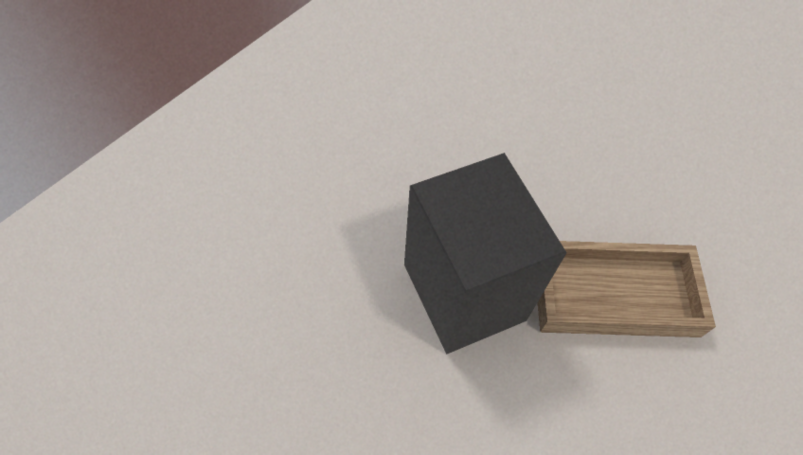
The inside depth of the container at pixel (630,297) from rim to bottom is 0.013 meters.
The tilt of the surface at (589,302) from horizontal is 0 deg.
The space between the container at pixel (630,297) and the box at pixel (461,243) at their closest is 0.008 meters.
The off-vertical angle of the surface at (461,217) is 90 deg.
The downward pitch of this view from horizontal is 61 deg.
